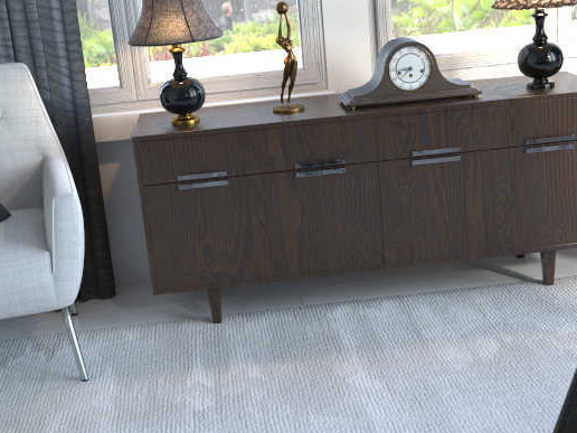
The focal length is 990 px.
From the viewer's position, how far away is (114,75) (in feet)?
10.7

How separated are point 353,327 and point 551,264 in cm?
66

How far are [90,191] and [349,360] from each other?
3.50 feet

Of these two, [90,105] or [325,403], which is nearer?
[325,403]

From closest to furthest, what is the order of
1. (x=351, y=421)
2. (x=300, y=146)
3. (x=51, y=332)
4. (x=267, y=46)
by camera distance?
(x=351, y=421) → (x=300, y=146) → (x=51, y=332) → (x=267, y=46)

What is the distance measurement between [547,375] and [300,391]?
2.06ft

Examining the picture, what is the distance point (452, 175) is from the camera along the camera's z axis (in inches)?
115

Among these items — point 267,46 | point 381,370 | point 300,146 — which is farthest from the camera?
point 267,46

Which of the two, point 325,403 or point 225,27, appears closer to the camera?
point 325,403

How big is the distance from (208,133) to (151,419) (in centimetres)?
84

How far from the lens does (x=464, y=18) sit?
3320mm

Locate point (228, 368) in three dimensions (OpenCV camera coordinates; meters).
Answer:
(-0.16, 0.42, 2.71)

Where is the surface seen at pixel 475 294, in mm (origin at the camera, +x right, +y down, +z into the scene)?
(580, 243, 3065)

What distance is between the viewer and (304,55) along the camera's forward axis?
3.28 metres

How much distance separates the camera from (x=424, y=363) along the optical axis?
104 inches

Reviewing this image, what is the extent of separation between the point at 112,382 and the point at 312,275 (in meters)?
0.68

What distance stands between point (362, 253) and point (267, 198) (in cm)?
33

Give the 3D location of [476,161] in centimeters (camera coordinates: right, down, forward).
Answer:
(56, -16, 292)

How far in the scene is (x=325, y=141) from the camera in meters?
2.87

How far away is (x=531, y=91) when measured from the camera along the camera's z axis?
2961 millimetres

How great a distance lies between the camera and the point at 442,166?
2916 millimetres

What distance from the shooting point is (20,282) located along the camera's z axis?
260 cm
